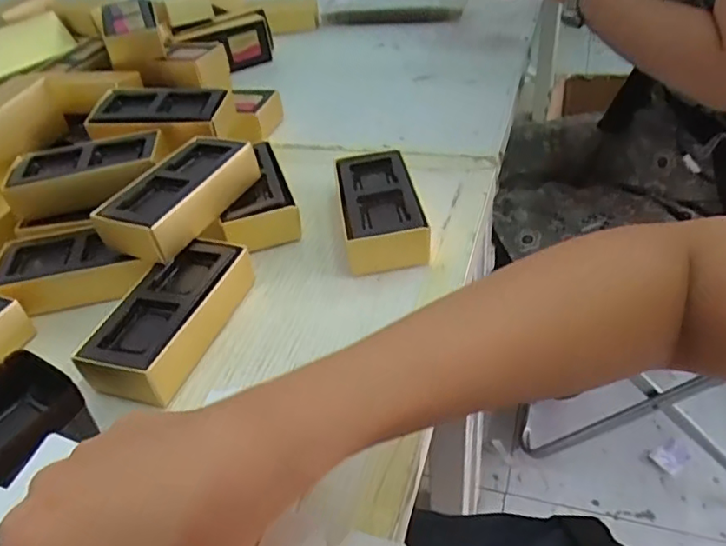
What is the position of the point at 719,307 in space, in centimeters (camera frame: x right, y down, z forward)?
(14.0, 1.4, 23.0)

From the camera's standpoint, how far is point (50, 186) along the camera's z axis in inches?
17.33

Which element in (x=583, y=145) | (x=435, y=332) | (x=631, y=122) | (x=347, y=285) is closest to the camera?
(x=435, y=332)

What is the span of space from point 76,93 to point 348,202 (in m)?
0.32

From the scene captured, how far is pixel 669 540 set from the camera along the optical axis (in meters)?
0.94

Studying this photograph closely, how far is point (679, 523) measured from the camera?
0.96 metres

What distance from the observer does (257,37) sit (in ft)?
2.36

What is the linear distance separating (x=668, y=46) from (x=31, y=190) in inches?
22.65

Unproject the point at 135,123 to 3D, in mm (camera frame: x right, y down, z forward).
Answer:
(-191, -125, 487)

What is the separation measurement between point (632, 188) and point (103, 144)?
23.44 inches

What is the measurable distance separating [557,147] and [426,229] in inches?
23.94

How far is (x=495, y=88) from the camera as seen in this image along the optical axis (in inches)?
24.42

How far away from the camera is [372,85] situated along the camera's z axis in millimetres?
691

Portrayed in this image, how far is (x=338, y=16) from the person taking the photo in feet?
2.74

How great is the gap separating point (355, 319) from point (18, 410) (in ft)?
0.65

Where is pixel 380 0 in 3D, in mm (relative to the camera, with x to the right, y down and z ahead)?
(26, -394, 843)

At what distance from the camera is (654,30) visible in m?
0.54

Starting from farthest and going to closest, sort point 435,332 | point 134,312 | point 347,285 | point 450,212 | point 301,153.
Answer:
1. point 301,153
2. point 450,212
3. point 347,285
4. point 134,312
5. point 435,332

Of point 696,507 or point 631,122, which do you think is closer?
point 631,122

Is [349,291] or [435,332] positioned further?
[349,291]

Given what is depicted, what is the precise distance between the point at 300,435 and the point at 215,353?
0.648 feet

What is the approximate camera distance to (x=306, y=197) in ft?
1.66

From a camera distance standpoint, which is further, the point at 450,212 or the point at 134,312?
the point at 450,212
